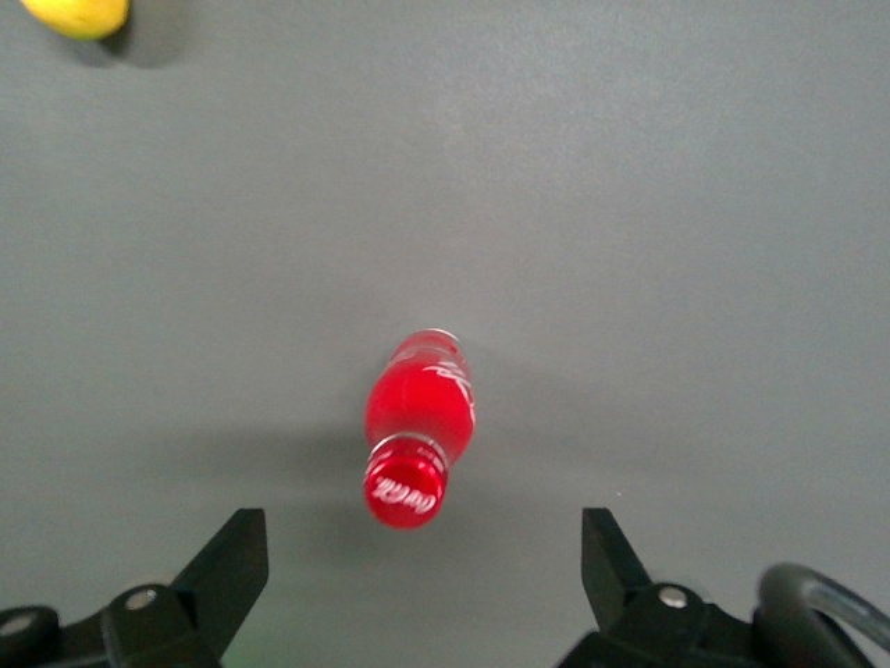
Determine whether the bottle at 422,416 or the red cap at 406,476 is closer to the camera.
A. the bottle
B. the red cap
B
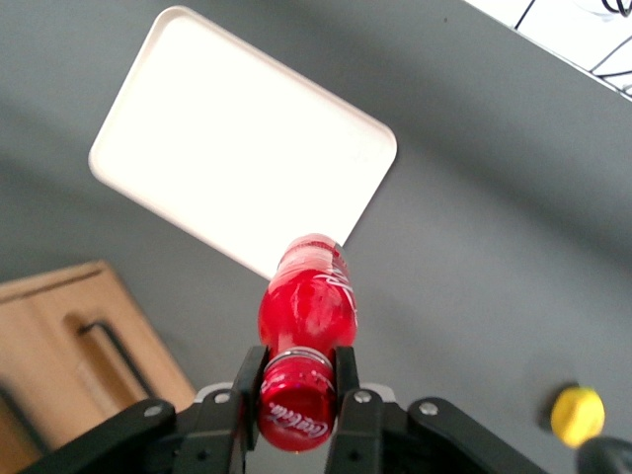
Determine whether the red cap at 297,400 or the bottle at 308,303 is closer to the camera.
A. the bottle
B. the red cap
B
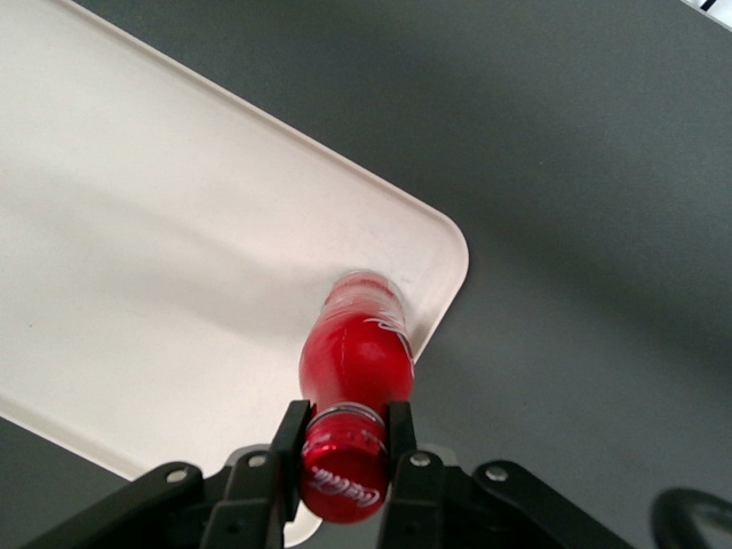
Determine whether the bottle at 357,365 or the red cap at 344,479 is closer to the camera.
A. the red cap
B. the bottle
A
